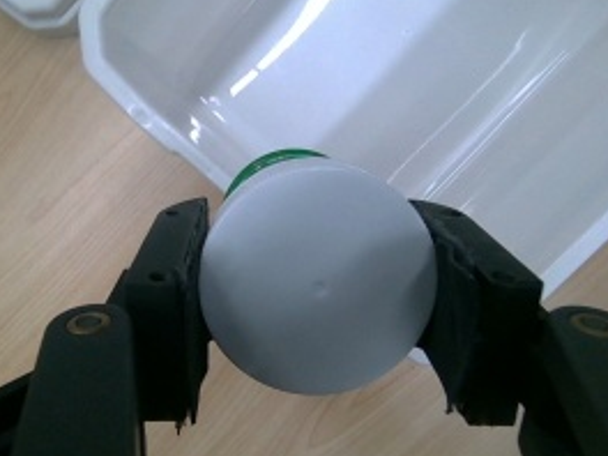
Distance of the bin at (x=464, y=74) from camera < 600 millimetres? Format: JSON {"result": true}
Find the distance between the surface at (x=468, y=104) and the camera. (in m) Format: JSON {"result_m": 0.291}
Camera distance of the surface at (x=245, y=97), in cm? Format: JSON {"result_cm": 28.3}
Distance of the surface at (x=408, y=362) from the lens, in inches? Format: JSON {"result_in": 12.3}
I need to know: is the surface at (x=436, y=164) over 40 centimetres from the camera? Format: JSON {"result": false}
